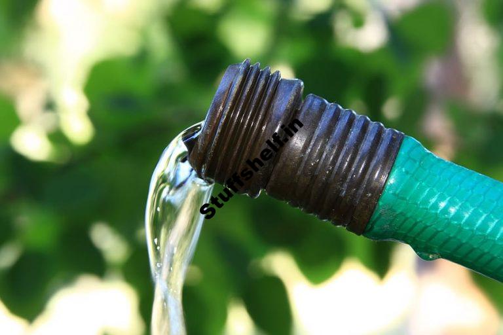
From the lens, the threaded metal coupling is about 22.1 cm away.
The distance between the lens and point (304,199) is 22.4 cm.
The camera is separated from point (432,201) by 22.5 cm.
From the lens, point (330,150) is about 22.0 cm away.
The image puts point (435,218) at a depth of 22.5 cm.
